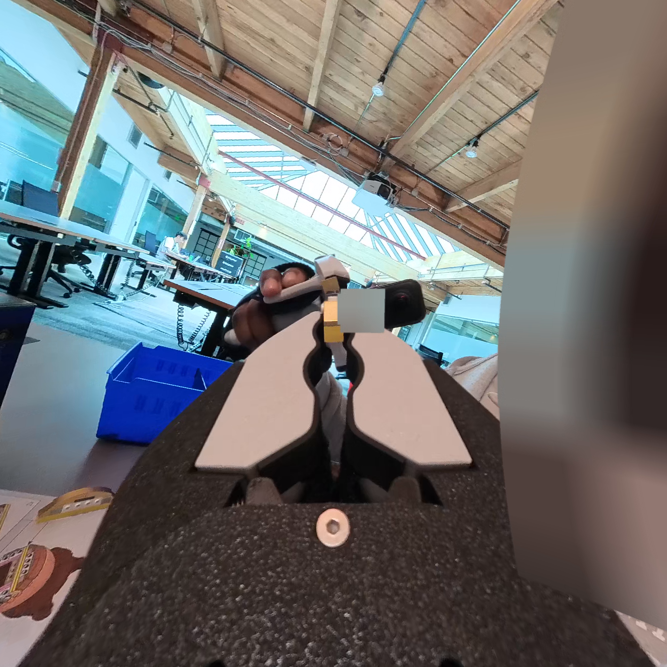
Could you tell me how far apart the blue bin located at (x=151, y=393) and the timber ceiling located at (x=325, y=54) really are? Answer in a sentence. Taking depth into account, the blue bin located at (x=151, y=393) and the timber ceiling located at (x=325, y=54) are 11.6 feet apart.
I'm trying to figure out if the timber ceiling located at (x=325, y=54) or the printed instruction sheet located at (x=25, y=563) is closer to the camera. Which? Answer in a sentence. In the comparison between the timber ceiling located at (x=325, y=54) and the printed instruction sheet located at (x=25, y=563), the closer to the camera is the printed instruction sheet.
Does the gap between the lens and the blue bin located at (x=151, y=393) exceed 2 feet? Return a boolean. False
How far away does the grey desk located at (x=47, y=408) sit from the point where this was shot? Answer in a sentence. The grey desk located at (x=47, y=408) has a depth from the camera of 1.4 feet.
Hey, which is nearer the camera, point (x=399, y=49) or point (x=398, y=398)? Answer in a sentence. Between point (x=399, y=49) and point (x=398, y=398), the one that comes first in depth is point (x=398, y=398).
